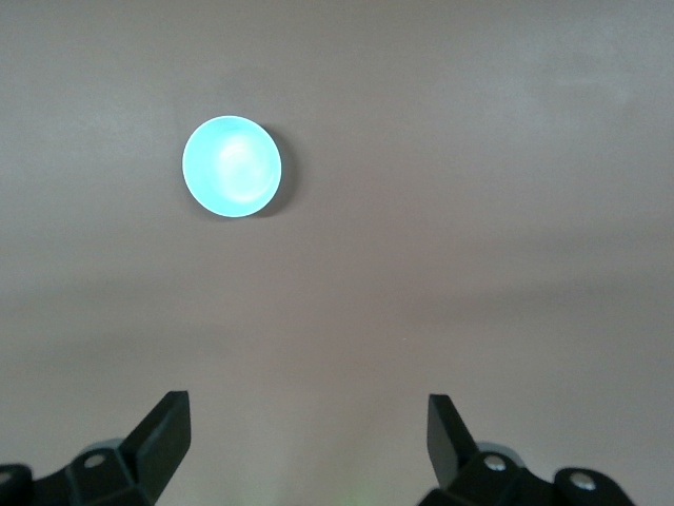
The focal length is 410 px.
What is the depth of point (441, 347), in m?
0.586
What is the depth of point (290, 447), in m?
0.626
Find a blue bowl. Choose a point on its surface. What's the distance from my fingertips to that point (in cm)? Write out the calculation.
Where the fingertips would meet: pixel (312, 403), depth ≈ 16.4 cm
Blue bowl: pixel (233, 167), depth ≈ 53.1 cm
Ahead = object depth - fingertip depth = 53.1 - 16.4 = 36.7 cm
Right of the fingertips ≈ -12.8 cm
Down from the fingertips ≈ -17.4 cm
Total distance = √(ahead² + right² + down²) = √(36.7² + (-12.8)² + (-17.4)²) = 42.6 cm
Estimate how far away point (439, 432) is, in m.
0.128
